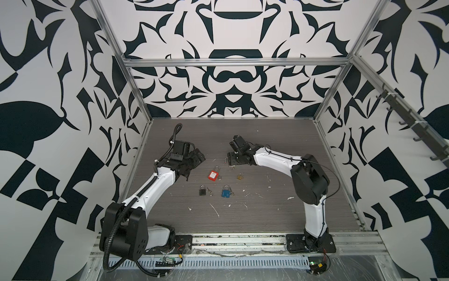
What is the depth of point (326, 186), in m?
0.55
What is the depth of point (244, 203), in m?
0.87
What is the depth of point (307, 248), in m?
0.73
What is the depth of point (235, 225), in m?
0.81
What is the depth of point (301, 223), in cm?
82.0
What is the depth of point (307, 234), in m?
0.68
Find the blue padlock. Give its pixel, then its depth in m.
(226, 192), 0.905 m
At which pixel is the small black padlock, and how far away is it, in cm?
(202, 191), 90.1 cm
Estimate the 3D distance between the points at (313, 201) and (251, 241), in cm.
38.2
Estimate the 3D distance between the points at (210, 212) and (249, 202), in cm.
19.5
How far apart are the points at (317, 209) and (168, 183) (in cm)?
48.4
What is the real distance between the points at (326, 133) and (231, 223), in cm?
86.9
